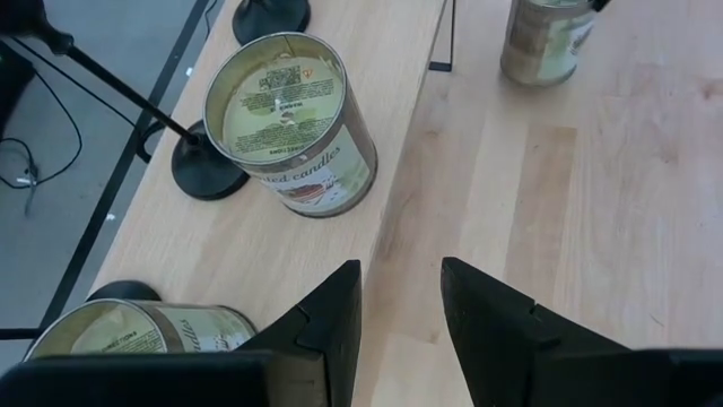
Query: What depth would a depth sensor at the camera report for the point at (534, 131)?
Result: about 15.5 inches
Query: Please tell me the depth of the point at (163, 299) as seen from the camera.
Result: about 9.9 inches
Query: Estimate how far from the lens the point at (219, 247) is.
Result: about 10.1 inches
